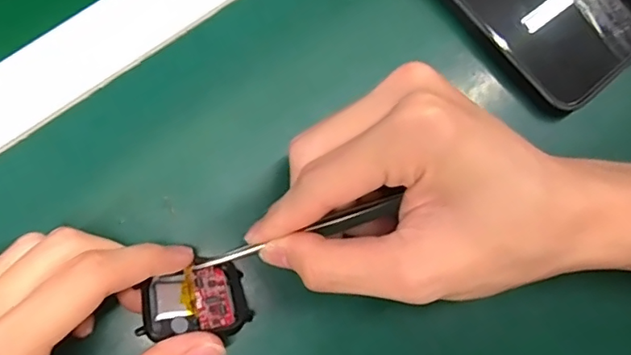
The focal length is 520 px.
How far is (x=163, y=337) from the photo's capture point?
214 mm

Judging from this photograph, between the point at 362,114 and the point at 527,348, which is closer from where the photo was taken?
the point at 362,114

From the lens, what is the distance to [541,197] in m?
0.202

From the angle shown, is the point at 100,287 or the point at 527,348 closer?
the point at 100,287

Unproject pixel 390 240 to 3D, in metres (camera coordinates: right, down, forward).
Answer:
(0.028, 0.023, 0.205)

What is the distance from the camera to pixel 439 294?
0.669 feet

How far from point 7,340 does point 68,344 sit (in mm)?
54

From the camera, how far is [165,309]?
22.5 cm

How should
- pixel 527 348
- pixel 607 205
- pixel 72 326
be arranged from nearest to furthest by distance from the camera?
pixel 72 326 → pixel 607 205 → pixel 527 348

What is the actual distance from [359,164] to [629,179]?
11.6 centimetres

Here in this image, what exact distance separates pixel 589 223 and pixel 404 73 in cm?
9.0

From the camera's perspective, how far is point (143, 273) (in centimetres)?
20.9

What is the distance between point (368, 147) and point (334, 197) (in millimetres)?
24

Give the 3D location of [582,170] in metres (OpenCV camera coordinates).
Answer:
(0.106, -0.003, 0.224)

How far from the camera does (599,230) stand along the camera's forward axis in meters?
0.214

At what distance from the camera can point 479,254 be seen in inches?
7.75

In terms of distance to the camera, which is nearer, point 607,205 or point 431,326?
point 607,205

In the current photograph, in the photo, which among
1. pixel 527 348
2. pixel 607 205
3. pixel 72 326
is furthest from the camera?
pixel 527 348

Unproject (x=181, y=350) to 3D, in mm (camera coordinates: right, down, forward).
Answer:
(-54, 69, 209)

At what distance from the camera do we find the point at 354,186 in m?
0.199

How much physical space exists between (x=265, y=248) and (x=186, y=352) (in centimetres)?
5.3

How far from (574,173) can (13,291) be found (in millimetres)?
221

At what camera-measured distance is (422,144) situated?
18.5cm
